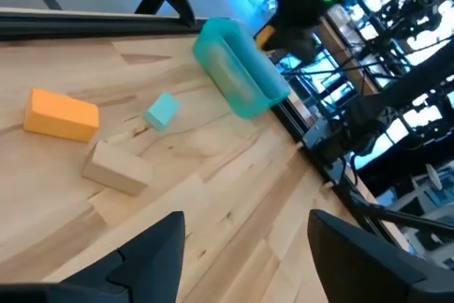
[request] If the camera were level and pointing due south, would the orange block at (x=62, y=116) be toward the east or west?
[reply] East.
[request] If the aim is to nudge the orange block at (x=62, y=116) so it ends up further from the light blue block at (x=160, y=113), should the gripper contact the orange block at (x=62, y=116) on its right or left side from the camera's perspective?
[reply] Right.
